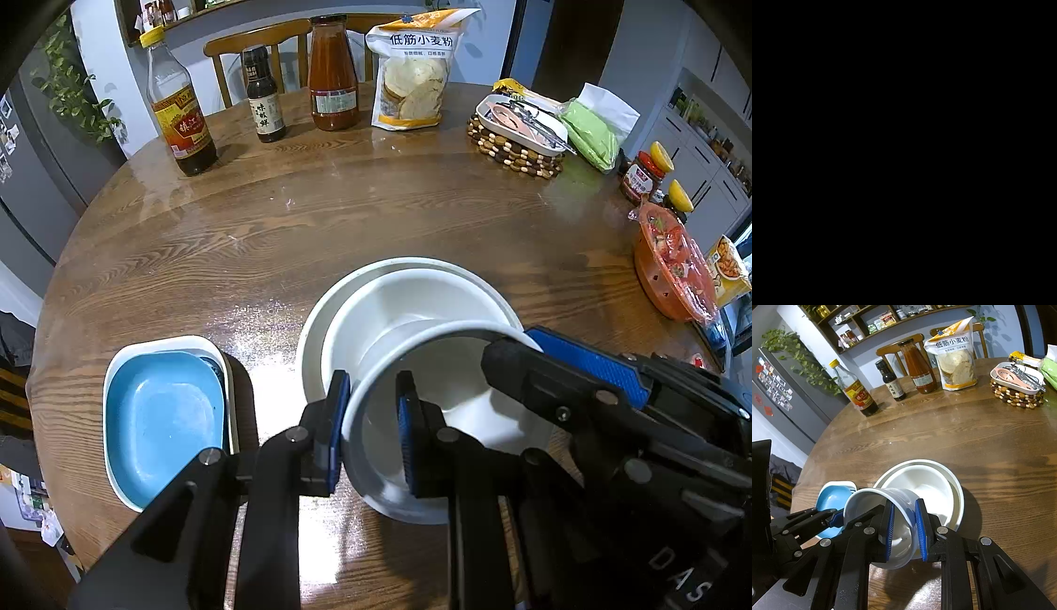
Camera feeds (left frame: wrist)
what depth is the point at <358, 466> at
8.6 centimeters
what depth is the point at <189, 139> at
27.7 centimeters
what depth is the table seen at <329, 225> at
27.9 centimeters
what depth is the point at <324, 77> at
28.8 centimeters
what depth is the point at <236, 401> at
19.9 centimeters
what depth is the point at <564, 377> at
6.7 centimeters
